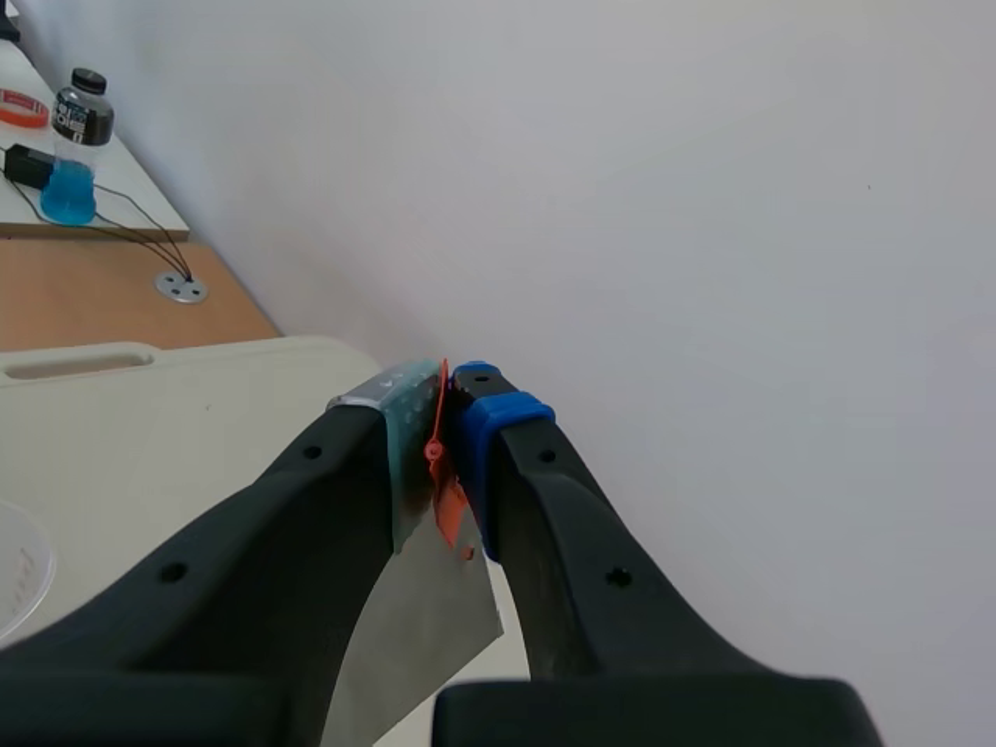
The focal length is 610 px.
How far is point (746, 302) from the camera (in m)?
0.569
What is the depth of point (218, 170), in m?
1.008
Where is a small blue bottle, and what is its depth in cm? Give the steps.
Position in the image: (81, 112)
Endpoints: (68, 224), (89, 70)
Size in pixels = √((89 - 68)² + (224 - 70)²) = 155 px
Physical size ≈ 22.7 cm
Distance = focal length · physical size / size in pixels = 610 · 22.7 / 155 = 89.3 cm
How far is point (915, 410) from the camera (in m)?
0.507
